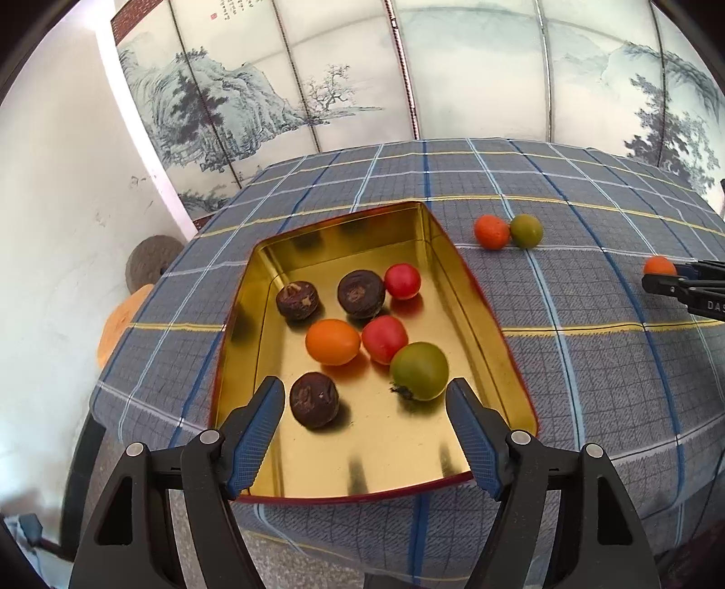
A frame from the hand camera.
Going straight from the point at (478,91) to the gold tin near (480,312) covers 91.2 centimeters.
Between the green tomato near (419,371) and the painted folding screen near (408,68), the one lying at greater depth is the painted folding screen.
The estimated depth of the orange fruit near (490,231) from the camera is 24.1 centimeters.
Of the gold tin near (480,312) and the green fruit near (526,231), the more remote from the camera is the green fruit.
Of the point at (299,138) and the point at (342,506), the more distant from the viewpoint is the point at (299,138).
The distance from the camera to the point at (478,91) is 65.5 centimeters.
Of the point at (288,152) and the point at (451,219), the one sitting further away is the point at (288,152).
